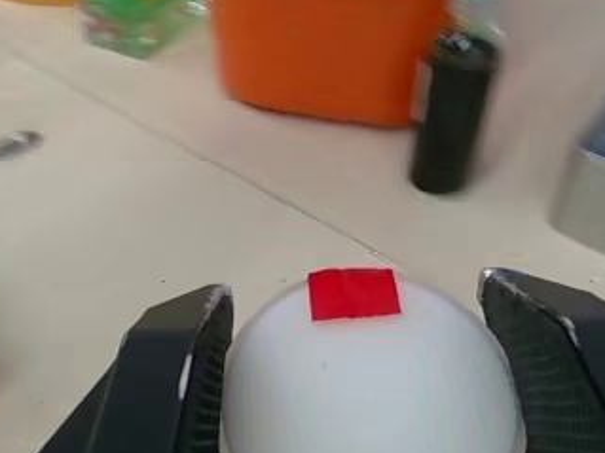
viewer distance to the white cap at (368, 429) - 8 cm.
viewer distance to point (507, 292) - 10 cm.
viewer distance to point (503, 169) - 44 cm.
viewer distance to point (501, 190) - 43 cm.
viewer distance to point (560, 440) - 8 cm.
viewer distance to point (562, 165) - 45 cm.
